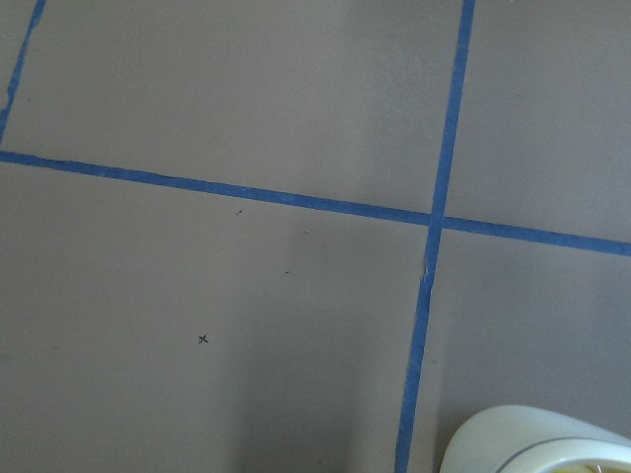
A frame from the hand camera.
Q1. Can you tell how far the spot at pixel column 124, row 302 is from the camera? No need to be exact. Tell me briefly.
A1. About 38 cm.

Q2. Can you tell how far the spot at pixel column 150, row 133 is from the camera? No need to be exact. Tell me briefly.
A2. About 41 cm.

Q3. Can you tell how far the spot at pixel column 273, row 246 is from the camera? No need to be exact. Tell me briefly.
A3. About 38 cm.

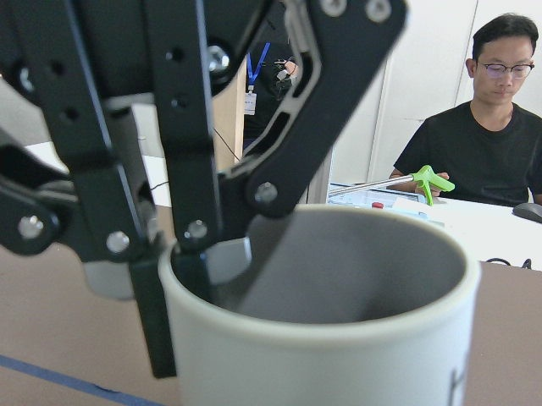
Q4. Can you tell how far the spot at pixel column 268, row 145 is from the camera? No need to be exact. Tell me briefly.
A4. About 11 cm.

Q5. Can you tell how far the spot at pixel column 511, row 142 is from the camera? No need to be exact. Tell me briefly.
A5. About 130 cm.

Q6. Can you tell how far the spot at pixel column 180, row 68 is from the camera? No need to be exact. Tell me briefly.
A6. About 9 cm.

